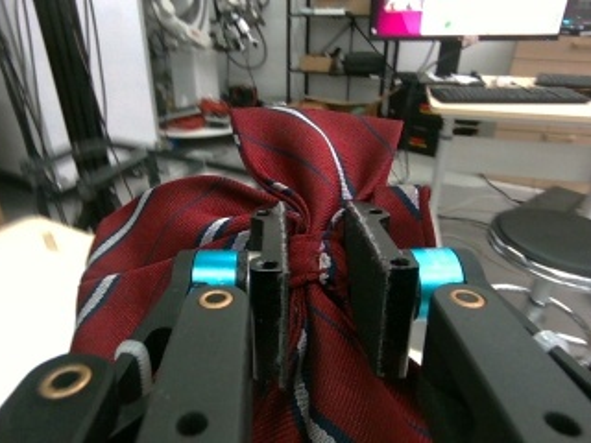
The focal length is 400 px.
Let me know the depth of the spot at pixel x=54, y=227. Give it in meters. 0.557 meters
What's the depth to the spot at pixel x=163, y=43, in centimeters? 283.1 centimeters
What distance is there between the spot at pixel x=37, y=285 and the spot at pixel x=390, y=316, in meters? 0.460 meters
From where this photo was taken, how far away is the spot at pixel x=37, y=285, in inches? 16.7 inches
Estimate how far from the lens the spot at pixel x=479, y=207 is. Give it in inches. 81.3 inches
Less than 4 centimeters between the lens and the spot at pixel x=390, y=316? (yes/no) No
